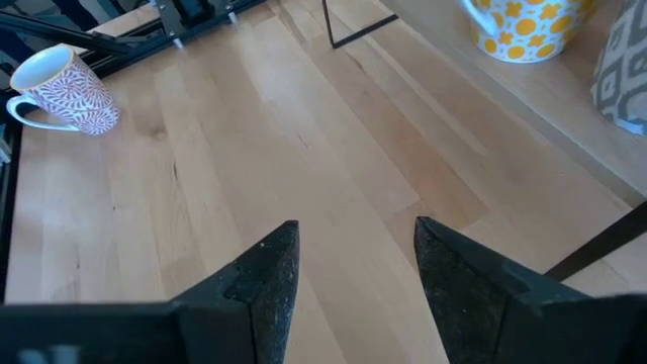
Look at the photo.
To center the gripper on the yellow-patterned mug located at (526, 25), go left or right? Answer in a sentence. With the gripper as reference, the yellow-patterned mug located at (526, 25) sits to the right.
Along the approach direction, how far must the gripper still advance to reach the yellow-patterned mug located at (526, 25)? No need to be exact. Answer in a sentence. The forward offset of the yellow-patterned mug located at (526, 25) from the gripper's fingertips along the tool axis is 12 cm.
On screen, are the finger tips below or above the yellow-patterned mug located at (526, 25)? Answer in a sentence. The finger tips appear below the yellow-patterned mug located at (526, 25) in the image.
